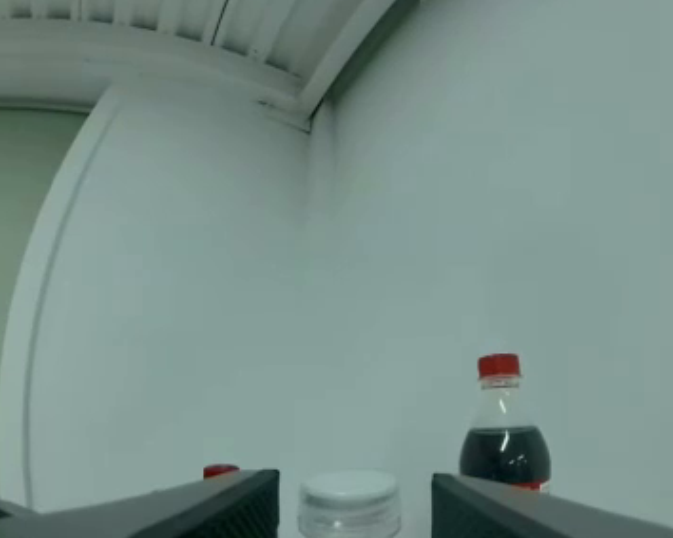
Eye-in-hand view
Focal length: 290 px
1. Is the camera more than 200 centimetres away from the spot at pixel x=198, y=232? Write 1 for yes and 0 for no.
0
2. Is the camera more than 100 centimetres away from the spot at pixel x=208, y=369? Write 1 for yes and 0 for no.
0
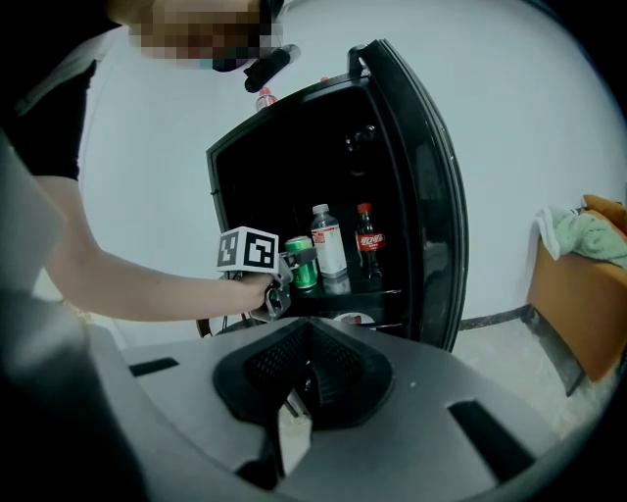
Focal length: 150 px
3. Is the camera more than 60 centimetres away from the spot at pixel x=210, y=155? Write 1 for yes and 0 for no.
0
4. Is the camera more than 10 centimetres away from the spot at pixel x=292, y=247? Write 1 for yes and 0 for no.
1
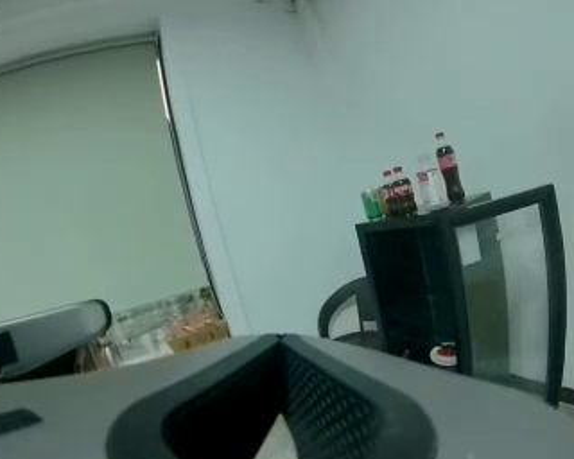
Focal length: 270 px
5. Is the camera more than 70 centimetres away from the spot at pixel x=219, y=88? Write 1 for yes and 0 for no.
1
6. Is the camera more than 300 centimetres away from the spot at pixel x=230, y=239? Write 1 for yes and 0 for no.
0
